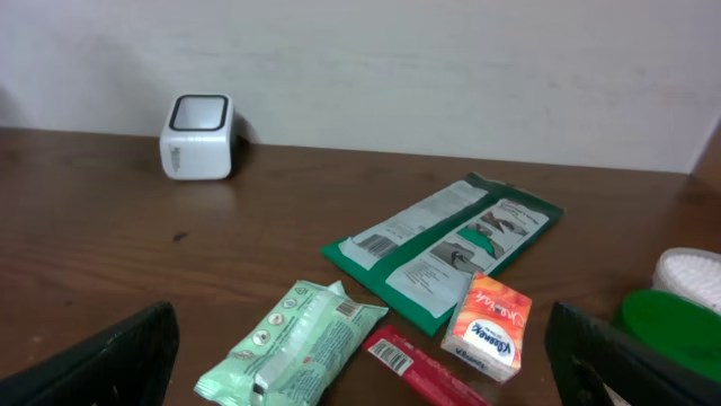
The planar move that aligns the end effector with the pale green wipes pack at (x=278, y=370) is 5cm to the left and 13cm down.
Laterally, the green package at (x=464, y=231) lies away from the gripper tips by 12cm to the right.
Depth-wise, along the approach, the orange tissue pack at (x=484, y=334) lies in front of the fingers by 13cm.
The side of the gripper that the orange tissue pack at (x=484, y=334) is on is the right.
The green package at (x=464, y=231) lies at roughly 40cm from the camera.
